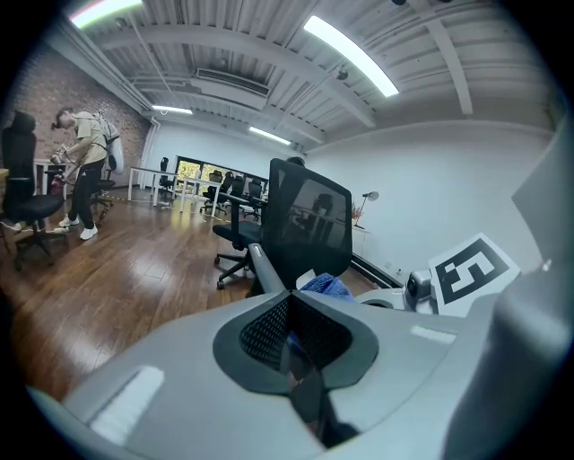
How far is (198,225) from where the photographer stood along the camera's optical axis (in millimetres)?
2134

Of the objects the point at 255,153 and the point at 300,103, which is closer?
the point at 300,103

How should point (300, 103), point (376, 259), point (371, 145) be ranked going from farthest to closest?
point (300, 103), point (371, 145), point (376, 259)

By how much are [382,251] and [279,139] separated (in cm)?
367.0

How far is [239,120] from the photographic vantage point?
11.919 ft

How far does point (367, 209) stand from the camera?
7.155 feet

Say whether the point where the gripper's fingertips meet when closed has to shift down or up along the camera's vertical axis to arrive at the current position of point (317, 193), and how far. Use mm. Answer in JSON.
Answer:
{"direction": "up", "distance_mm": 198}

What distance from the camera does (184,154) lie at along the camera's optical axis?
3661 millimetres

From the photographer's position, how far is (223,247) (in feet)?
5.485

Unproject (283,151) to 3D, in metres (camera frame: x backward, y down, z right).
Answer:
(-4.349, -2.579, -0.115)

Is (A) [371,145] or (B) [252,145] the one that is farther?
(B) [252,145]

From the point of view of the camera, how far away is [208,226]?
2.197 metres

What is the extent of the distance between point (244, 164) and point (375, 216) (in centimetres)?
441.5

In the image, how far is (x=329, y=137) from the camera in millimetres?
3190

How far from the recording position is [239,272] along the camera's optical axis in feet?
4.187

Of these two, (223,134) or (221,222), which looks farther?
(223,134)

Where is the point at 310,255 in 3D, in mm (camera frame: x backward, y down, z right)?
(-560, 127, 100)

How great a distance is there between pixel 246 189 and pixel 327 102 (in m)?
3.709

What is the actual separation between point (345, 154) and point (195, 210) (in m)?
3.800

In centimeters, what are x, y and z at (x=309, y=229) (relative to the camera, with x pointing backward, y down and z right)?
(-55.2, 1.6, 9.4)

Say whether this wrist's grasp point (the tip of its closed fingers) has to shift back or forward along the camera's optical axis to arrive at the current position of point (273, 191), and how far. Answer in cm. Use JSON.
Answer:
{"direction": "forward", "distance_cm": 36.1}

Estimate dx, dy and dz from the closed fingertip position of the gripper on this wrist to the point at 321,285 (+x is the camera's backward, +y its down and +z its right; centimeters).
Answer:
(-1.4, 0.5, 2.6)

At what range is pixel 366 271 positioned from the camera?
1989 millimetres

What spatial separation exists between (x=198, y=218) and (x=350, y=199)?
2746 mm

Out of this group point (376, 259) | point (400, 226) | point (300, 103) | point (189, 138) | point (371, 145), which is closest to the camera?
point (400, 226)

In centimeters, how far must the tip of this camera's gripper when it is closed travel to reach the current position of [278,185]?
42.9

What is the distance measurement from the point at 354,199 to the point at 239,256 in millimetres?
2296
